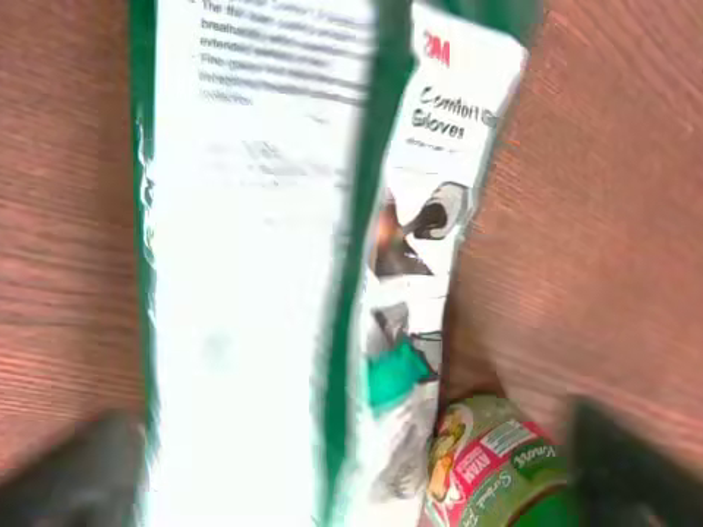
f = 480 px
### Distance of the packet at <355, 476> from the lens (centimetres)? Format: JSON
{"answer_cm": 19.0}

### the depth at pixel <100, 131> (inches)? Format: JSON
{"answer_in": 5.5}

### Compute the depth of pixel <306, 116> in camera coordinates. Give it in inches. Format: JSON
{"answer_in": 5.5}

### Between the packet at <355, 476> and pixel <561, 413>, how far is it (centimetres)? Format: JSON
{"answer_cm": 14.3}

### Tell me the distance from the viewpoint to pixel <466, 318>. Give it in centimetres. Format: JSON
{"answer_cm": 22.0}

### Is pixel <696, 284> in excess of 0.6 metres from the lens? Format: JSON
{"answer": false}

